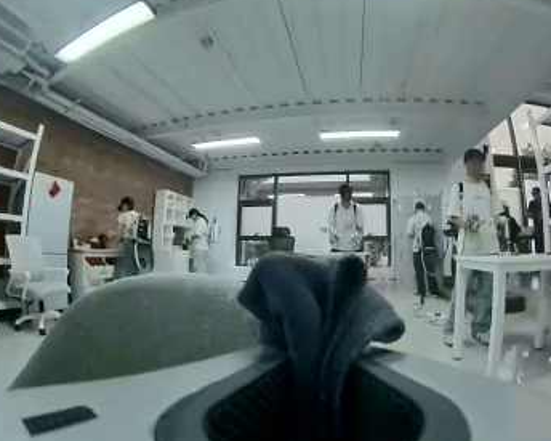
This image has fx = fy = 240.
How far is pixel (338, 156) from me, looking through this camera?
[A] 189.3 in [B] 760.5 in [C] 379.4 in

[A] 189.3 in

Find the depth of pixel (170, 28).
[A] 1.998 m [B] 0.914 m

[A] 1.998 m

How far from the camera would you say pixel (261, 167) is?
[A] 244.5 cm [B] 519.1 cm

[B] 519.1 cm

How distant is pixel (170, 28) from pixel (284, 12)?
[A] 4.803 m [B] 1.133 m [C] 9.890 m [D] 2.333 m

[B] 1.133 m

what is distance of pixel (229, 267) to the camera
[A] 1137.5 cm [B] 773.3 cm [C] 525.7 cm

[C] 525.7 cm

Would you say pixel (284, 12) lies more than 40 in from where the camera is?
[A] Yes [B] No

[A] Yes

